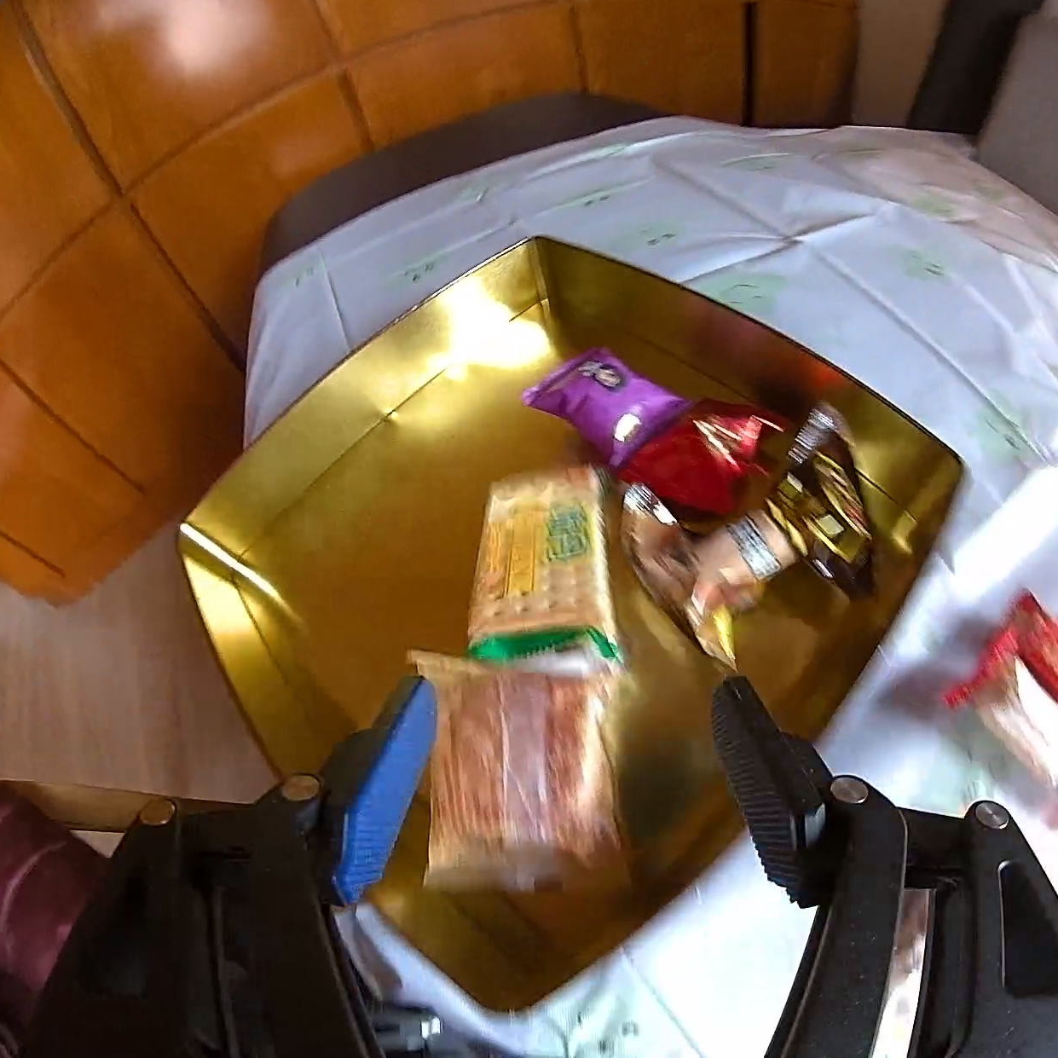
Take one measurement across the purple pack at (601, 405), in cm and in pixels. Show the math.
Actual size ≈ 4.1 cm
Endpoints: (581, 434), (629, 369)
Apparent size = √((629 - 581)² + (434 - 369)²) = 81 px
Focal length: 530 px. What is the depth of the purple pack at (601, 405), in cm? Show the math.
Distance from the camera = focal length × actual size / apparent size = 530 × 4.1 / 81 = 26.8 cm
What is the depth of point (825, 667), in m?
0.199
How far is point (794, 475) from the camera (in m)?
0.194
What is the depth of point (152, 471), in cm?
85.5
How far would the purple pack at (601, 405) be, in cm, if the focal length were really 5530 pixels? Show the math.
Distance from the camera = focal length × actual size / apparent size = 5530 × 4.1 / 81 = 279.9 cm
